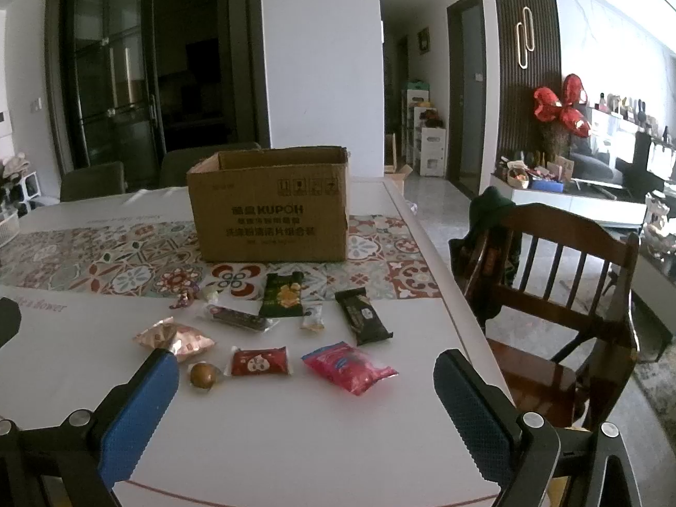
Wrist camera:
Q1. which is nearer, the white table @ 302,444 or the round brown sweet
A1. The white table.

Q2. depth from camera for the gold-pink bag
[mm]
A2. Approx. 297mm.

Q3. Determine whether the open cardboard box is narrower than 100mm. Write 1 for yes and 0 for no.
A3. 0

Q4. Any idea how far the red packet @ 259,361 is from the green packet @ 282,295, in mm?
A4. Approx. 118mm.

